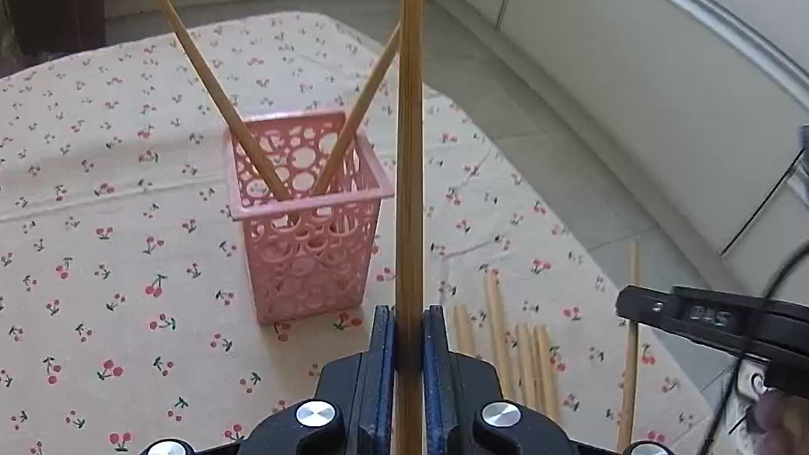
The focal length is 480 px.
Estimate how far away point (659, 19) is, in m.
0.687
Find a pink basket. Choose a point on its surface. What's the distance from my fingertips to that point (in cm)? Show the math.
Where the fingertips would meet: at (410, 329), depth ≈ 13.1 cm
Pink basket: at (310, 245), depth ≈ 23.6 cm
Forward = object depth − fingertip depth = 23.6 − 13.1 = 10.5 cm
Right of the fingertips ≈ -5.0 cm
Down from the fingertips ≈ -1.4 cm
Straight-line distance = √(forward² + right² + down²) = √(10.5² + (-5.0)² + (-1.4)²) = 11.7 cm
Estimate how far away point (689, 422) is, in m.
0.269
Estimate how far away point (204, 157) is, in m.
0.360
